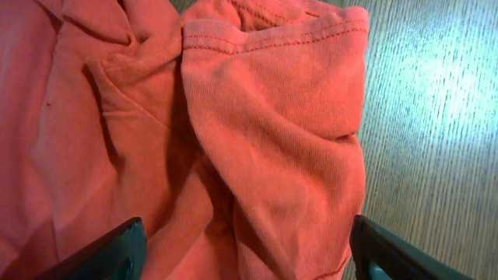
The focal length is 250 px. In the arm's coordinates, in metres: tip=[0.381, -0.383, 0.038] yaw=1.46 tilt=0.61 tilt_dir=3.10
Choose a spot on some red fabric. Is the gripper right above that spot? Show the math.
Red fabric: pixel (250, 159)
Where the gripper would land: (248, 225)
Error right in the image ≈ 0.000 m
Error up in the image ≈ 0.027 m
Image right, in the arm's axes = (cos(yaw), sin(yaw)) = (cos(1.46), sin(1.46)) = (0.111, 0.994)
Image up, in the arm's axes = (-sin(yaw), cos(yaw)) = (-0.994, 0.111)
Move = error right * image right + error up * image up = 0.000 * (0.111, 0.994) + 0.027 * (-0.994, 0.111) = (-0.027, 0.003) m
Target = tip + move = (0.381, -0.383) + (-0.027, 0.003) = (0.354, -0.380) m
Length of the move = sqrt((-0.027)^2 + 0.003^2) = 0.027 m
Lined up (within 0.02 m)? 0.027 >= 0.02, so no
